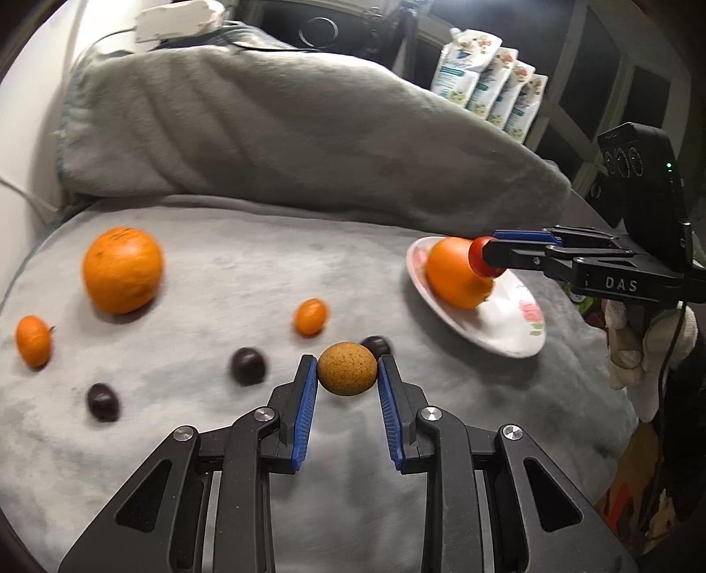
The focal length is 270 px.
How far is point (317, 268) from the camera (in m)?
0.256
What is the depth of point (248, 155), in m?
0.251
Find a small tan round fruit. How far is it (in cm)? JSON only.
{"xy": [347, 368], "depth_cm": 10.9}
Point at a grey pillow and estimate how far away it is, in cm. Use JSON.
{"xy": [287, 128], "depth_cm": 23.9}
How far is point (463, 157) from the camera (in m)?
0.309
